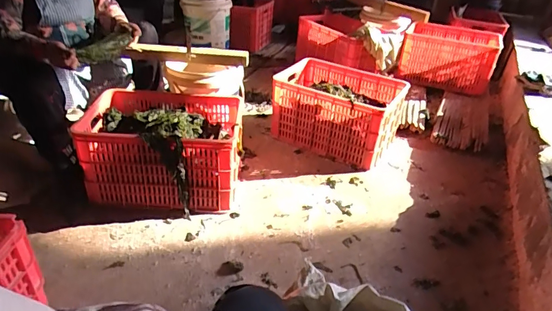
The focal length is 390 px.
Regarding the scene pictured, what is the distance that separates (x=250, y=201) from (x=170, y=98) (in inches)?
20.36

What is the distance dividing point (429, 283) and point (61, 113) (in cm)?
134.0

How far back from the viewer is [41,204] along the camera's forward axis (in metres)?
1.375

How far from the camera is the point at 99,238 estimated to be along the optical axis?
128.7 centimetres

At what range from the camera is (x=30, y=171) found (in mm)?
1416

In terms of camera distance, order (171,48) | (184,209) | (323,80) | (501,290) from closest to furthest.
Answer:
(501,290)
(184,209)
(171,48)
(323,80)

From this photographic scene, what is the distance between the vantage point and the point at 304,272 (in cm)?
103.0

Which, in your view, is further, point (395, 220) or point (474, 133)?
point (474, 133)

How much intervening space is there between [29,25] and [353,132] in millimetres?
1285

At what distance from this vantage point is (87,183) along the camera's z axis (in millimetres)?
1376

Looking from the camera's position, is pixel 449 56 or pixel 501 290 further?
pixel 449 56

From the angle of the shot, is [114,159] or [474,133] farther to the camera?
[474,133]

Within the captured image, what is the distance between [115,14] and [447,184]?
1551 mm

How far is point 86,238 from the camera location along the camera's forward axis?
1.280 m

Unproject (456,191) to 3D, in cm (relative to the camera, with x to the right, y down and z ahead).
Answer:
(75.2, 14.8, 163.0)

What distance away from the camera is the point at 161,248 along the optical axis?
1.258 metres

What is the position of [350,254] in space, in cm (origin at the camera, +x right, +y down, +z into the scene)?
(24.6, 32.6, 128.9)

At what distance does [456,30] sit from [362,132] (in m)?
1.453

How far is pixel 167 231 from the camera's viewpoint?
132.9cm

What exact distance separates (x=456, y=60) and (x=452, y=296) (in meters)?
1.630

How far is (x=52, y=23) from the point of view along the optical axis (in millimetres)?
1422

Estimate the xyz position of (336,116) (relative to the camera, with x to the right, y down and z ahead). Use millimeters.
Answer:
(257, -166, 1675)

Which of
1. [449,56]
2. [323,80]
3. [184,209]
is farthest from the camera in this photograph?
[449,56]
